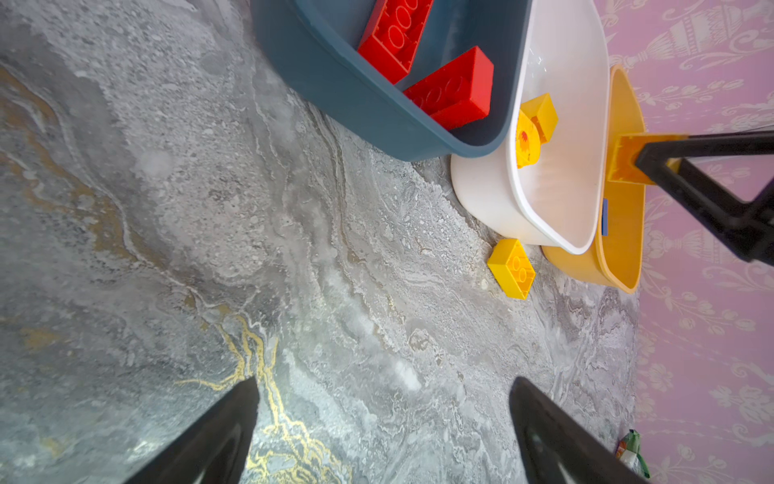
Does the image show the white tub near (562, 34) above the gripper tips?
Yes
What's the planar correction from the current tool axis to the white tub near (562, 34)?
Right 20.3 centimetres and up 14.1 centimetres
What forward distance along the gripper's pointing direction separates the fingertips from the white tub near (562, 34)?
29.9 centimetres
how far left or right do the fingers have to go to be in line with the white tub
Right 20.3 centimetres
